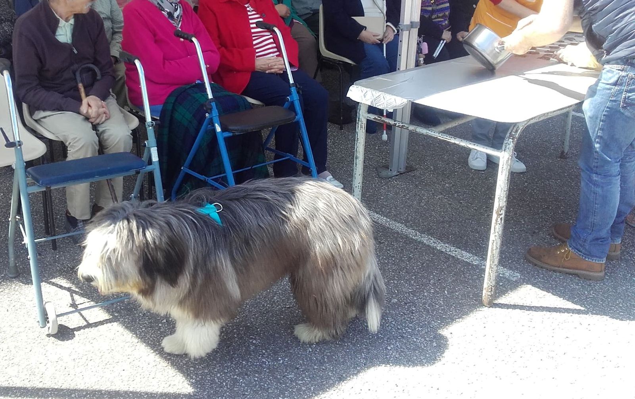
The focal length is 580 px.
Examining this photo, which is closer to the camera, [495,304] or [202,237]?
[202,237]

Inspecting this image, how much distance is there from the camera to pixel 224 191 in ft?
8.06

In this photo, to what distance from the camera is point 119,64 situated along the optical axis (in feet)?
13.5

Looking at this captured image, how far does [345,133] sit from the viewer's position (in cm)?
546

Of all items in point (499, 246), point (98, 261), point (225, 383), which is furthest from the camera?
point (499, 246)

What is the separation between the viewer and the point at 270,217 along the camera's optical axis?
235cm

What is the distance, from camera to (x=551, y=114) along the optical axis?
2865mm

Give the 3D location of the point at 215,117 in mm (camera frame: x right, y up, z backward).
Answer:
(-598, 481, -3402)

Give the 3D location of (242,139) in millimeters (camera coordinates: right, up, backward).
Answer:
(-511, 409, -3920)

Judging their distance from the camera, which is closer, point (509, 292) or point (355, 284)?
point (355, 284)

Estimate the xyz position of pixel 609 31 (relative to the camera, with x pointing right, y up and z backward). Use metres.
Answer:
(1.40, 0.80, -2.78)

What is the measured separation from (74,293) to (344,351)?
1452 millimetres

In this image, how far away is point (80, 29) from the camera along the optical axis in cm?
340

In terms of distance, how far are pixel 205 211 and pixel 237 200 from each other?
0.52 feet

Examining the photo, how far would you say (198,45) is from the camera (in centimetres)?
337

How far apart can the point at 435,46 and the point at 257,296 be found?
3892 millimetres

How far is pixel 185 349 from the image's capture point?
8.26ft

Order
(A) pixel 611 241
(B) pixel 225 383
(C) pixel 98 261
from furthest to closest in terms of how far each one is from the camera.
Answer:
1. (A) pixel 611 241
2. (B) pixel 225 383
3. (C) pixel 98 261

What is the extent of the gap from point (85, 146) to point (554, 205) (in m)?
3.17

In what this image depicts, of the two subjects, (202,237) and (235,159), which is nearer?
(202,237)

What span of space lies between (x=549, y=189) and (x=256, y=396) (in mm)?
3014

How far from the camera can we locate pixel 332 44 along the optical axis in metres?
5.44

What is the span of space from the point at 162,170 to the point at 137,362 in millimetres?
1654
